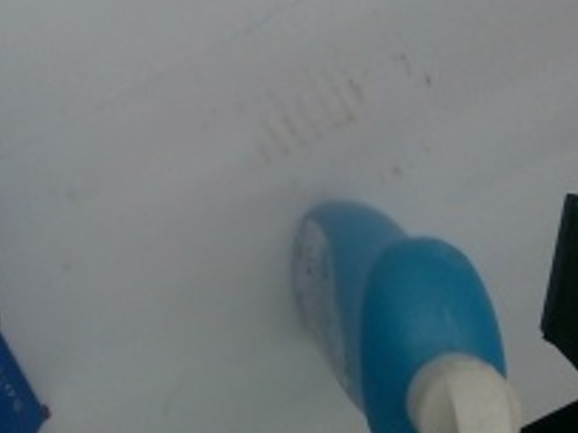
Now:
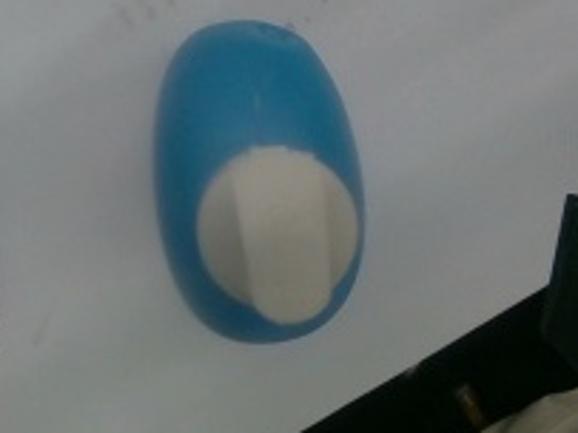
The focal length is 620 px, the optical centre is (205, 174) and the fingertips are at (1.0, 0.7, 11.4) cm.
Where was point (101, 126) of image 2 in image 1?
[234, 241]
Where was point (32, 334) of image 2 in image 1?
[160, 406]
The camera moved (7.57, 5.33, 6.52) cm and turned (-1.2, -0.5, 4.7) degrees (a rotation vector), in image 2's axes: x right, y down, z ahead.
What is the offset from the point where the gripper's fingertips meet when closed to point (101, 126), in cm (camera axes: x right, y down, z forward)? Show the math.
Match in image 1: (234, 241)
Lens distortion: small
Corrected for the turn = (234, 241) rotated by (1.2, 0.5, -4.7) degrees = (244, 225)
Shift in x = 244 - 101 = 143 px
Pixels from centre = 244 - 205 = 39 px
Depth = (focal length * move right - pixels from centre * move ahead) / shift = (620 * 7.57 - 39 * 6.52) / 143 = (4693.4 - 254.28) / 143 = 4439.12 / 143 = 31.0 cm
Right of the camera = (x - centre x) * depth / focal length = (101 - 205) * 31.0 / 620 = -5.2 cm
Down from the camera = (y - centre y) * depth / focal length = (126 - 174) * 31.0 / 620 = -2.4 cm
From the fingertips = (right, down, depth) - fingertips = (-5.2, -2.4, 31.0) - (1.0, 0.7, 11.4) = (-6.2, -3.1, 19.6) cm
Is that point where the fingertips would close? no
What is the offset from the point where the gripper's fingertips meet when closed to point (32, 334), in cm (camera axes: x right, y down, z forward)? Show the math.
Match in image 1: (160, 406)
Lens distortion: small
Corrected for the turn = (160, 406) rotated by (1.2, 0.5, -4.7) degrees = (184, 394)
Shift in x = 184 - 32 = 152 px
Pixels from centre = 184 - 205 = -21 px
Depth = (focal length * move right - pixels from centre * move ahead) / shift = (620 * 7.57 - (-21) * 6.52) / 152 = (4693.4 - (-136.92)) / 152 = 4830.32 / 152 = 31.8 cm
Right of the camera = (x - centre x) * depth / focal length = (32 - 205) * 31.8 / 620 = -8.9 cm
Down from the camera = (y - centre y) * depth / focal length = (334 - 174) * 31.8 / 620 = 8.2 cm
From the fingertips = (right, down, depth) - fingertips = (-8.9, 8.2, 31.8) - (1.0, 0.7, 11.4) = (-9.9, 7.5, 20.4) cm
Is that point where the fingertips would close? no
